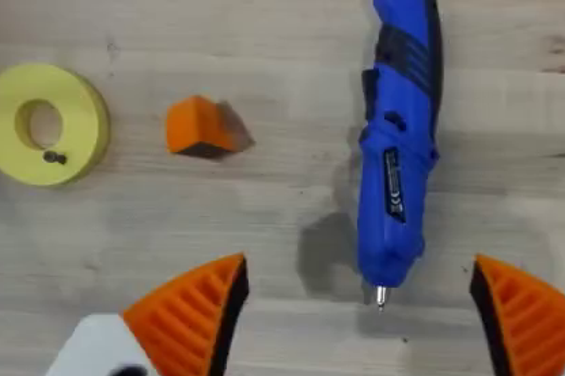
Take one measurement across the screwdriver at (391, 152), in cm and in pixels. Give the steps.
Real size ≈ 5.4 cm
Edges: (360, 151), (437, 154)
Size in the image = √((437 − 360)² + (154 − 151)²) = 77 px
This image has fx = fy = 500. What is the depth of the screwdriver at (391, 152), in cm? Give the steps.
Depth = focal length × real size ÷ size in the image = 500 × 5.4 ÷ 77 = 35.1 cm
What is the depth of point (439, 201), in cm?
37.6
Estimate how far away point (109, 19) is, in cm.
36.8
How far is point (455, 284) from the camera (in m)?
0.382
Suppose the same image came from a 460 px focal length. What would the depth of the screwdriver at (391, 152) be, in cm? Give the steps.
Depth = focal length × real size ÷ size in the image = 460 × 5.4 ÷ 77 = 32.3 cm
